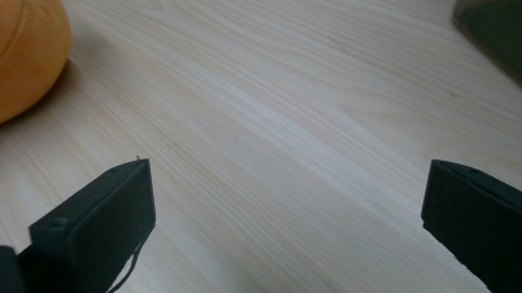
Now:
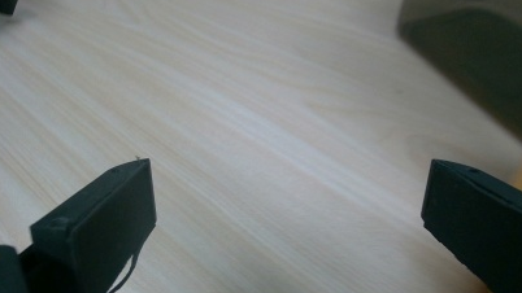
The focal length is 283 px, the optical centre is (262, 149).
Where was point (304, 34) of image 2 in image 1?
[342, 22]
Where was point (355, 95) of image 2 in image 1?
[400, 98]
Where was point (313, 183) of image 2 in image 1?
[348, 204]
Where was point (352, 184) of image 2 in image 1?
[394, 208]
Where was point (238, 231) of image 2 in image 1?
[261, 256]
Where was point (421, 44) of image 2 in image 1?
[483, 36]
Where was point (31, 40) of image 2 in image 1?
hidden
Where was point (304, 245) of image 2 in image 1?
[336, 279]
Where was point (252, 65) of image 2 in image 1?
[282, 59]
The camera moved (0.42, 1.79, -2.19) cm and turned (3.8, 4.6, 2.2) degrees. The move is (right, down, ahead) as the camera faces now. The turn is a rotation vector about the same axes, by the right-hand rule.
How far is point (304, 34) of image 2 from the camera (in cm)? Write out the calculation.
In image 1: (342, 22)
Lens distortion: small
Without the rotation = (342, 22) rotated by (-3.8, -4.6, -2.2) degrees = (312, 44)
Shift in y = 44 - 34 = 10 px
Pixels from centre = 44 - 149 = -105 px
Depth = (focal length * move down - pixels from centre * move ahead) / shift = (283 * 1.79 - (-105) * (-2.19)) / 10 = (506.57 - 229.95) / 10 = 276.62 / 10 = 27.7 cm
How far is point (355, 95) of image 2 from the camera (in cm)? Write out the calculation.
In image 1: (400, 98)
Lens distortion: small
Without the rotation = (400, 98) rotated by (-3.8, -4.6, -2.2) degrees = (370, 114)
Shift in y = 114 - 95 = 19 px
Pixels from centre = 114 - 149 = -35 px
Depth = (focal length * move down - pixels from centre * move ahead) / shift = (283 * 1.79 - (-35) * (-2.19)) / 19 = (506.57 - 76.65) / 19 = 429.92 / 19 = 22.6 cm
